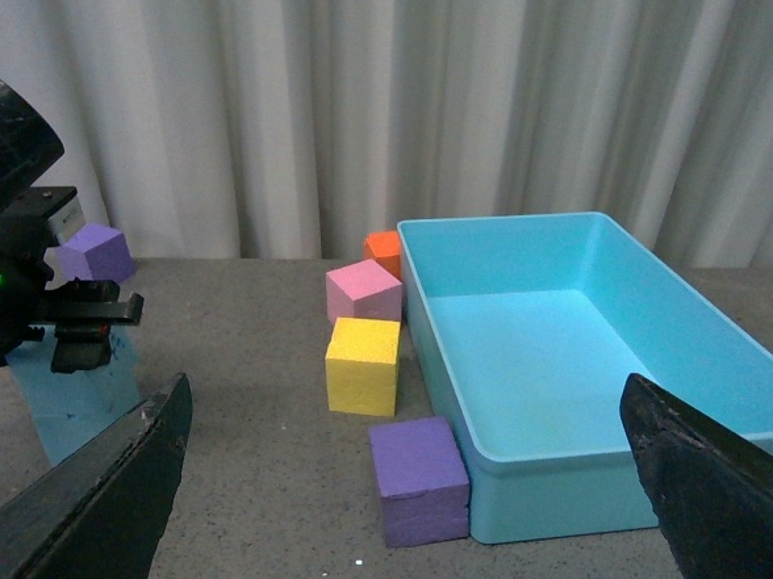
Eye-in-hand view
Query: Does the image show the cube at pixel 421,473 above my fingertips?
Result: No
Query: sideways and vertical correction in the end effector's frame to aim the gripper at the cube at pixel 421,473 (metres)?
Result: 0.036 m to the right; 0.217 m down
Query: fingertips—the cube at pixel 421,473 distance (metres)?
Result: About 0.268 m
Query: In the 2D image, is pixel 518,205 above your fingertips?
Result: Yes
